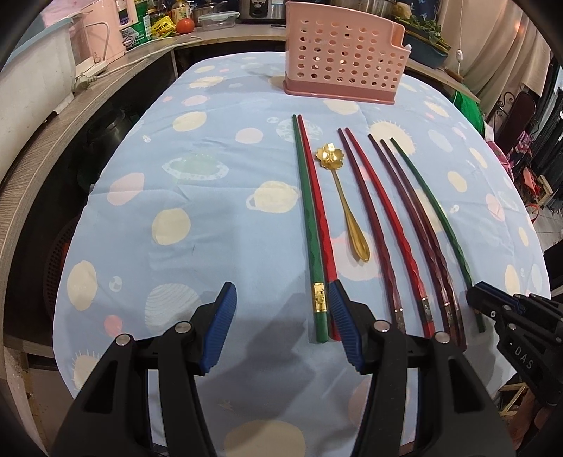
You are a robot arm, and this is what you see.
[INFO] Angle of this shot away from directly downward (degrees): 29 deg
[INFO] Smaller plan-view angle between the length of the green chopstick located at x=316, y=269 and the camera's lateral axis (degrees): 87 deg
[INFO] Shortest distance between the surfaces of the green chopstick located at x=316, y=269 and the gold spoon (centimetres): 1 cm
